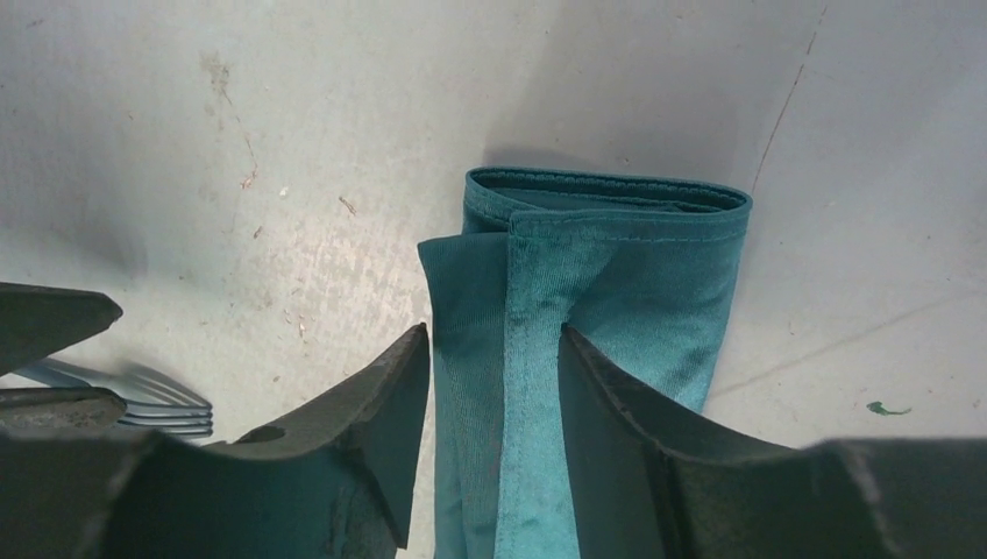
Q: how far are the fingertips from the fabric at (601,253)?
A. 0.02m
B. 0.04m
-> B. 0.04m
The fork at (179,414): how far in front of the fingers, along the direction the hand points? (Unit: metres) No need to be exact.
-> 0.01m.
Should the hand be moved left or right to match up with the fork at (179,414)?
A. left
B. right
-> A. left
